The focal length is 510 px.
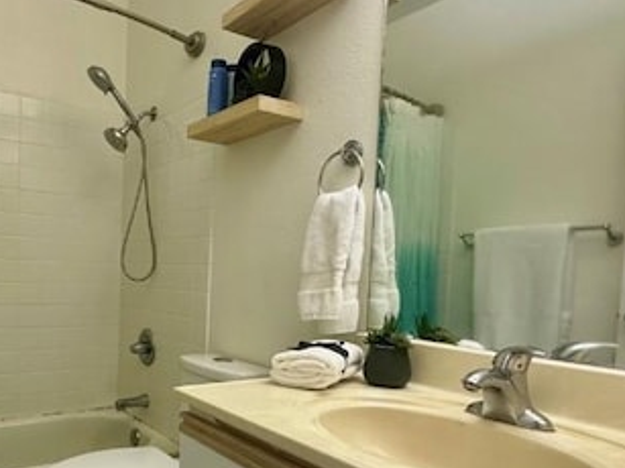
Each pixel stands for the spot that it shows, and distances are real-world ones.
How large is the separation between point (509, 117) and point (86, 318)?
71.6 inches

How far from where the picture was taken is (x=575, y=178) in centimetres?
107

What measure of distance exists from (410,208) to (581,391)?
527 millimetres

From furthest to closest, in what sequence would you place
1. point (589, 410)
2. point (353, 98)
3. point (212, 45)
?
point (212, 45) → point (353, 98) → point (589, 410)

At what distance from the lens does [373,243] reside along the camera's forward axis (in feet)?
4.45

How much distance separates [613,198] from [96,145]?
6.40 feet

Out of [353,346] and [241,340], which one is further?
[241,340]

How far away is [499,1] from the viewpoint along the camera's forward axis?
48.8 inches

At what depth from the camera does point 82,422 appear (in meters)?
2.01

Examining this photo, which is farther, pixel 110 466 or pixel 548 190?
pixel 110 466

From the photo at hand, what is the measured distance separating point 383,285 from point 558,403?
455 mm

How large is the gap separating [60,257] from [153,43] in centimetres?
99

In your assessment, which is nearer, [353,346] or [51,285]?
[353,346]

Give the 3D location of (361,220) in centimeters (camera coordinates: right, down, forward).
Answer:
(10, -2, 132)

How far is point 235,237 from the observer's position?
1.69m

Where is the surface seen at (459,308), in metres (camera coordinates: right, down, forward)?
(0.30, 0.18, 1.23)

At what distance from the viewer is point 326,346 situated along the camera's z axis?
47.1 inches

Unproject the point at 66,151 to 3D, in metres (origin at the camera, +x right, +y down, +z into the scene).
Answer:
(-1.10, -0.37, 2.15)

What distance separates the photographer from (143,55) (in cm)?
223

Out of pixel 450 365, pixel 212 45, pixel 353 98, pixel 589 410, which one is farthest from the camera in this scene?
pixel 212 45

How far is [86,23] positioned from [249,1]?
1.17 meters

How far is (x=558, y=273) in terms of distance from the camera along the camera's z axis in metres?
1.07

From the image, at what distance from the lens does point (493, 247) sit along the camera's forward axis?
3.88 feet
